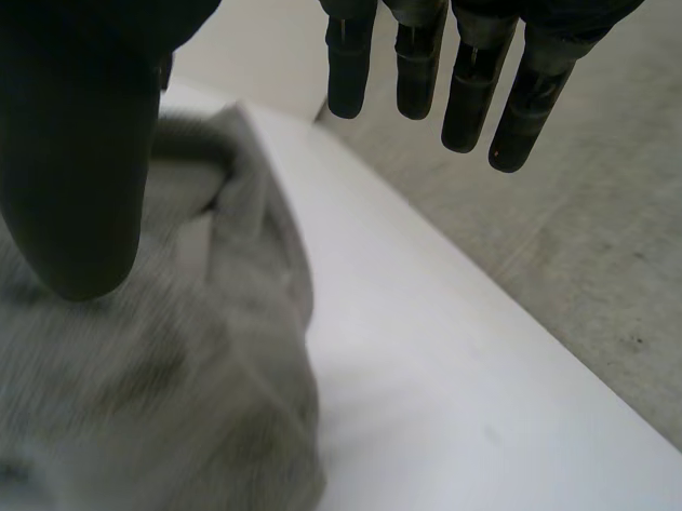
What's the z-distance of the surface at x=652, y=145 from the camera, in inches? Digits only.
23.0
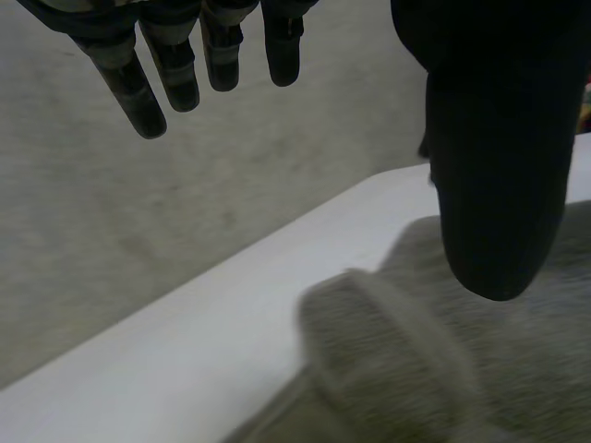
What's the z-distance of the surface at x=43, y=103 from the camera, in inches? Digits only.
21.9
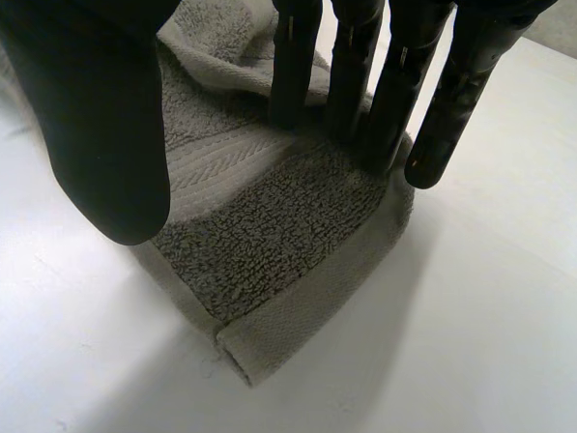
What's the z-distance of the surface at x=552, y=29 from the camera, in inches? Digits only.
22.4
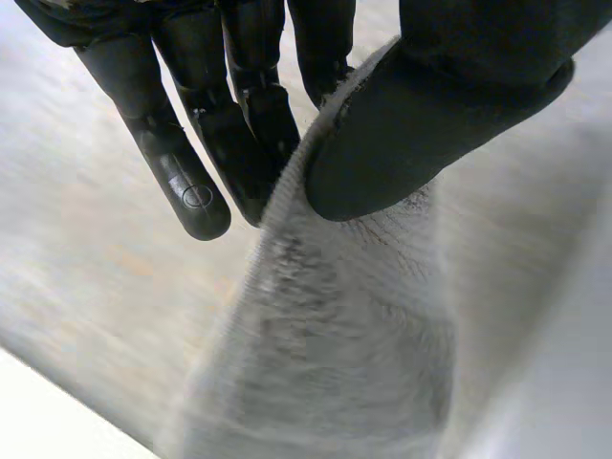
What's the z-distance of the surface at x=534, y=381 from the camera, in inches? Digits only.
21.6
